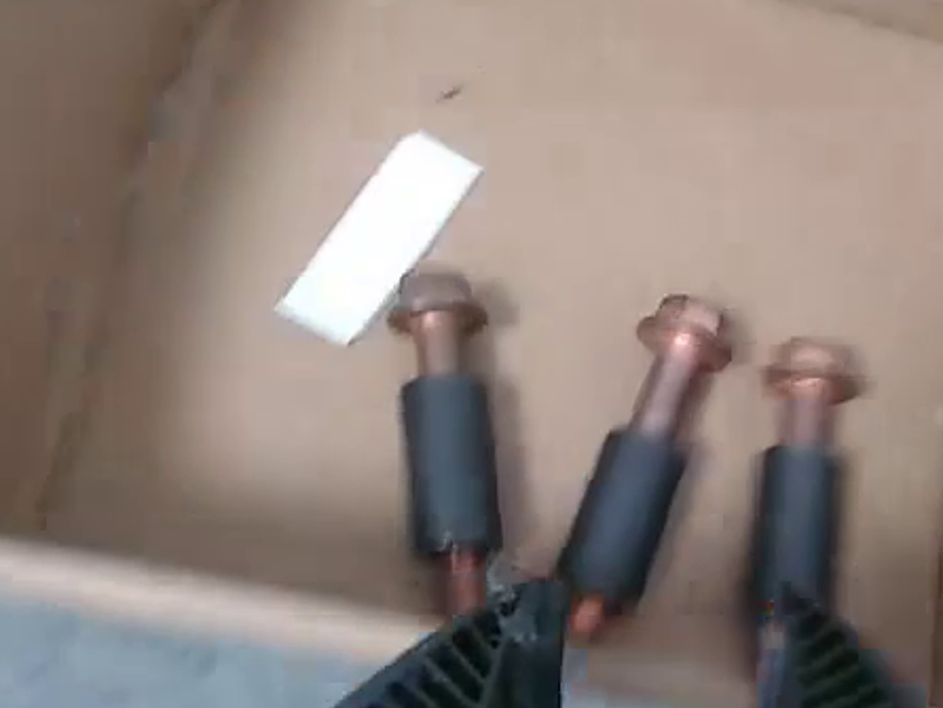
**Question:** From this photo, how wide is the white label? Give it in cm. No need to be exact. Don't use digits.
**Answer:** two centimetres

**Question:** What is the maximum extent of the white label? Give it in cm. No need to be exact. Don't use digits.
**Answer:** five centimetres

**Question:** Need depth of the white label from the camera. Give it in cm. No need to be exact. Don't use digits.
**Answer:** twenty-one centimetres

